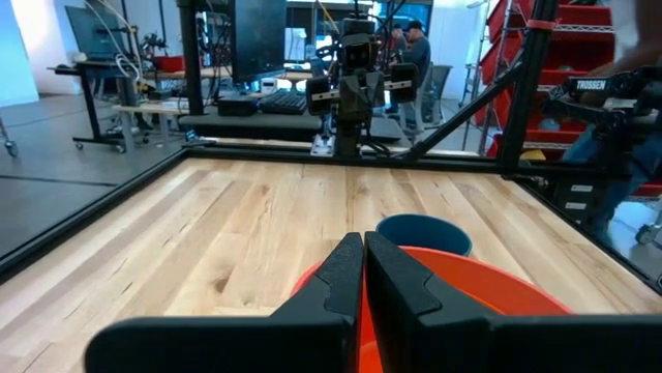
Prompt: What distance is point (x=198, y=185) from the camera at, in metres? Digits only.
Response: 0.62

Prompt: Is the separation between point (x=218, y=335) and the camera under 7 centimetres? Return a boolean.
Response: true

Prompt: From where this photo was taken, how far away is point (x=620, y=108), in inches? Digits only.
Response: 27

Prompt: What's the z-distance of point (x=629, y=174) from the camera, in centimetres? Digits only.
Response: 76

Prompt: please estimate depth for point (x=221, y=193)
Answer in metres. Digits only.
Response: 0.59

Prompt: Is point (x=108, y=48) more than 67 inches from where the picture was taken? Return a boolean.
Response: true

